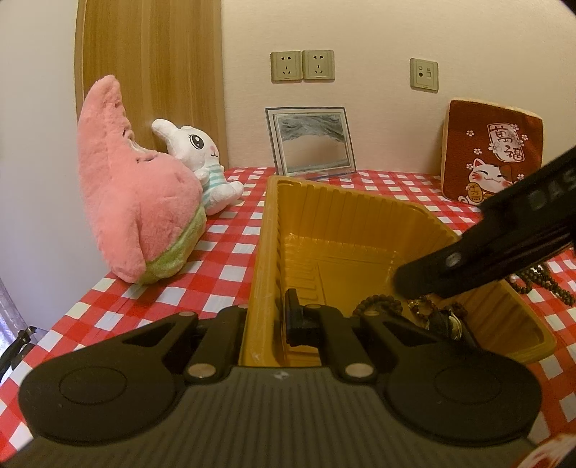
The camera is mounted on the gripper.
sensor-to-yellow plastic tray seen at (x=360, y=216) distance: 12.4 in
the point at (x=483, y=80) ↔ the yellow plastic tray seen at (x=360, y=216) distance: 26.3 in
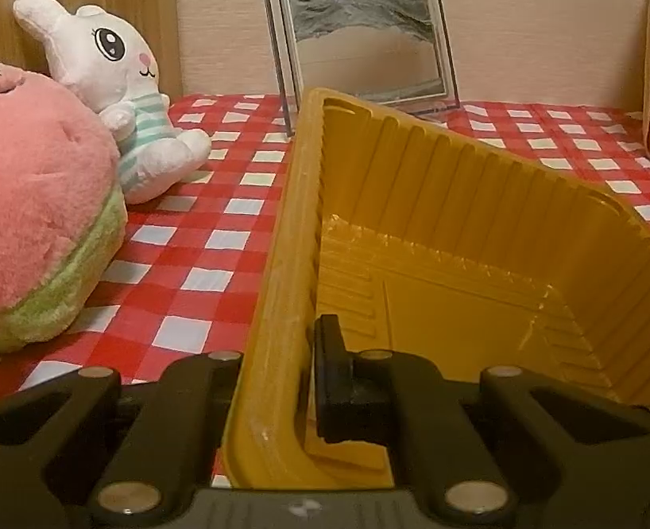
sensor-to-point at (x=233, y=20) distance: 27.5 in
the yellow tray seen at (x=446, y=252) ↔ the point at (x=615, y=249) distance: 3.9 in
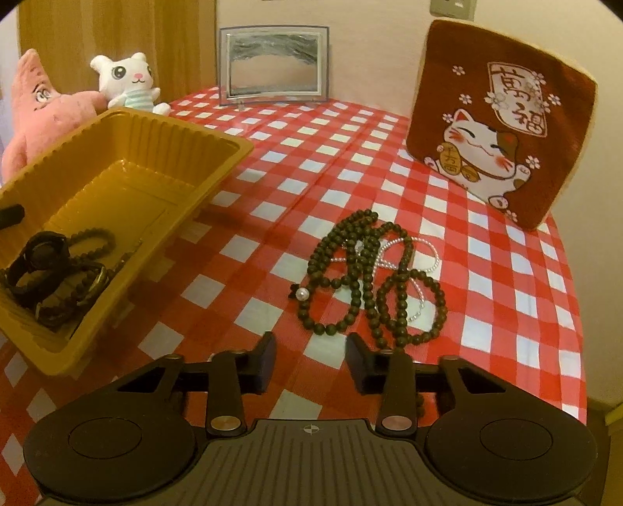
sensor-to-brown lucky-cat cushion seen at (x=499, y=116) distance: 10.5 in
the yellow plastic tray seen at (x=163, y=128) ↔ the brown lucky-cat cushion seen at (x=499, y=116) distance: 15.3 in
